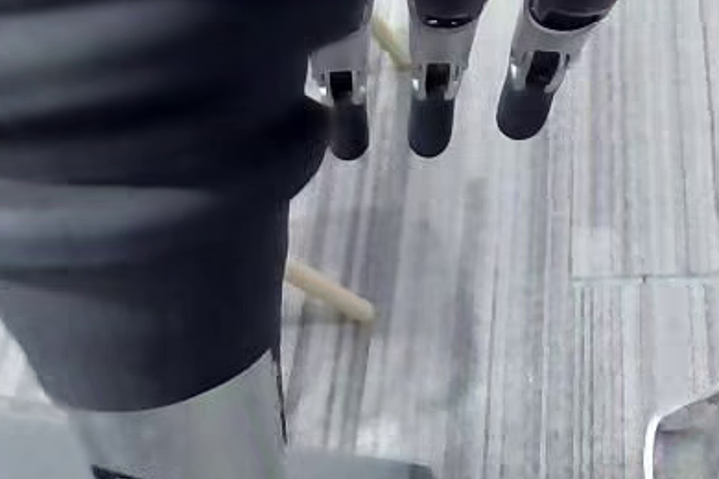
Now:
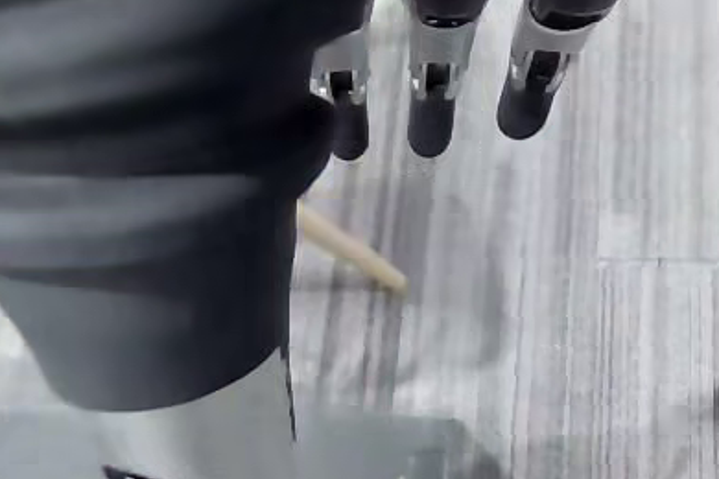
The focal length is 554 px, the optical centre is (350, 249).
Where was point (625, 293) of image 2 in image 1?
[605, 316]
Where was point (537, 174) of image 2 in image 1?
[510, 192]
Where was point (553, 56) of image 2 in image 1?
on the gripper
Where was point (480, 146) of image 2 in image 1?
[451, 169]
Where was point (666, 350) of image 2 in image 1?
[654, 380]
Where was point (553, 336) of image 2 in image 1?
[527, 366]
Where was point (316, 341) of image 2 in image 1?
hidden
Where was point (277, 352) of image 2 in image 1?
on the gripper
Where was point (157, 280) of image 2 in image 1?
on the gripper
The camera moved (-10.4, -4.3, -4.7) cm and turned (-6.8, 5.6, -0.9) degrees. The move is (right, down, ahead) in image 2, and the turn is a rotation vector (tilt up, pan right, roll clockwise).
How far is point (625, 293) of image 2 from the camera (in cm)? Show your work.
Match in image 1: (605, 316)
Lens distortion: small
Corrected for the turn = (605, 316) rotated by (6.8, -5.6, 0.9) degrees = (540, 252)
Shift in x = 540 - 625 = -85 px
Pixels from centre = 540 - 350 = 190 px
Depth = (focal length * move right - pixels from centre * move ahead) / shift = (554 * (-10.4) - 190 * (-4.7)) / (-85) = (-5761.6 - (-893)) / (-85) = -4868.6 / (-85) = 57.3 cm
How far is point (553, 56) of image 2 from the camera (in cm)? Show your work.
Match in image 1: it moves with the camera, so can't triangulate
Depth by eye ~ 14.2 cm
